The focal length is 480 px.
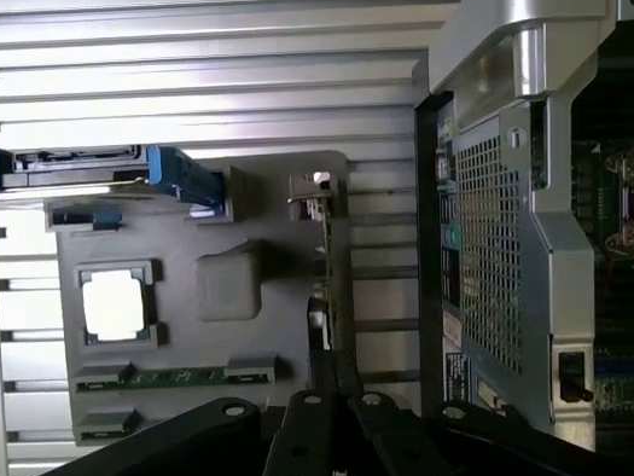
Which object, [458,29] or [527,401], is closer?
[527,401]

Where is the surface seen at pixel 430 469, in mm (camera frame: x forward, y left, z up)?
(81, -19, -39)

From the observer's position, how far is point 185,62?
0.345 metres

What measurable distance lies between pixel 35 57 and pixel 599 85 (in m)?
0.404

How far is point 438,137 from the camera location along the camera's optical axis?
1.078 feet

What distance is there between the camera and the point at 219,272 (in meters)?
0.206

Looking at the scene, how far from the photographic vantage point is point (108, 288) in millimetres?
334

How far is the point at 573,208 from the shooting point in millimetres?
333

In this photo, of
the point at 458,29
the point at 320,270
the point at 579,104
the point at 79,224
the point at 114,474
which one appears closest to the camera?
the point at 114,474

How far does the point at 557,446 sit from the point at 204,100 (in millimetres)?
319

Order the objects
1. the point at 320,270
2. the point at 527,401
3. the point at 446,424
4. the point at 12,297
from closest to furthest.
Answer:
the point at 446,424 → the point at 527,401 → the point at 320,270 → the point at 12,297

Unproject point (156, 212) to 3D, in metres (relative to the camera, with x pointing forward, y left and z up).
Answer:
(0.339, 0.117, 0.019)

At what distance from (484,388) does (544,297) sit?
0.346 ft

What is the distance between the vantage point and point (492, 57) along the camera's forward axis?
22.0cm

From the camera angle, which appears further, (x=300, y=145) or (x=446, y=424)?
(x=300, y=145)

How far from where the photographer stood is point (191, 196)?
237 millimetres

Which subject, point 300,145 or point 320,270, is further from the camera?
point 300,145

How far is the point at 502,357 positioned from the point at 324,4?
0.268m

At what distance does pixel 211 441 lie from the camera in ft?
0.309

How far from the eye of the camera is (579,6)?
18.0 centimetres

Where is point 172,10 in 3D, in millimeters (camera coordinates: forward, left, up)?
(342, 107, 168)

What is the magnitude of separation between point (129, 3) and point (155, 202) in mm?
185

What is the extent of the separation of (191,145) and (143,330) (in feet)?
0.459
